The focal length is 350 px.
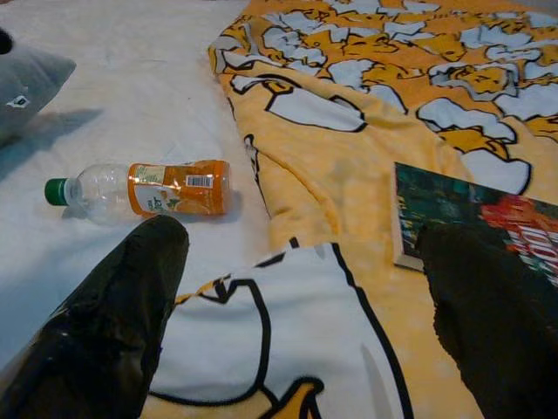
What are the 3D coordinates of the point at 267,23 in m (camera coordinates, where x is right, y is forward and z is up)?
(-0.019, 0.782, 0.404)

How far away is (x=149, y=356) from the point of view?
0.071 m

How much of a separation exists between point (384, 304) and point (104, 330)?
218mm

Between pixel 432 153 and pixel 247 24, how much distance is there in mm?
475

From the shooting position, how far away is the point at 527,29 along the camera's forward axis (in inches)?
32.93

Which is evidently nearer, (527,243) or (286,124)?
(527,243)

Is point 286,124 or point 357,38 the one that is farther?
point 357,38

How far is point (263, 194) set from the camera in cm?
35.0

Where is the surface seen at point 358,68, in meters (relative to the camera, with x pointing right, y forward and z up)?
(0.151, 0.648, 0.252)

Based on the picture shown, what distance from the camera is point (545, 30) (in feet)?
2.712

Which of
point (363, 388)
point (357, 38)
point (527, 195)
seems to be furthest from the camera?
point (357, 38)

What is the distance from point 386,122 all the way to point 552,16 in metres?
0.884

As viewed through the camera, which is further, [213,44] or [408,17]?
[408,17]

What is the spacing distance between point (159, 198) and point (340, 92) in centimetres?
27.4

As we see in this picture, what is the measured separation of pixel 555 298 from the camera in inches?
2.57

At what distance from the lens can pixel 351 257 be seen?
0.273 meters

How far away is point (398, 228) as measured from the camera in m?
0.298

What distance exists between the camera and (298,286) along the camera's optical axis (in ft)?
0.806

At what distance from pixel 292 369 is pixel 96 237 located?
0.780ft

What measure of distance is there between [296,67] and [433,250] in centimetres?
60.0

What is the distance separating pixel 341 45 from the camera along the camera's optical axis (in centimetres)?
75.2

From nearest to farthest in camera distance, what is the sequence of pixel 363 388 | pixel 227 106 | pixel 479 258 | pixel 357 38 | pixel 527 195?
pixel 479 258 < pixel 363 388 < pixel 527 195 < pixel 227 106 < pixel 357 38

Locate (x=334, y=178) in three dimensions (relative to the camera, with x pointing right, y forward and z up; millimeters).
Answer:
(58, 355, 28)
